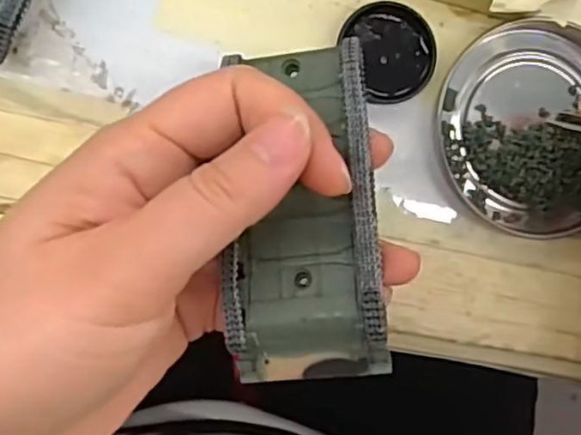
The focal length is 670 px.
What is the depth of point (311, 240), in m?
0.184
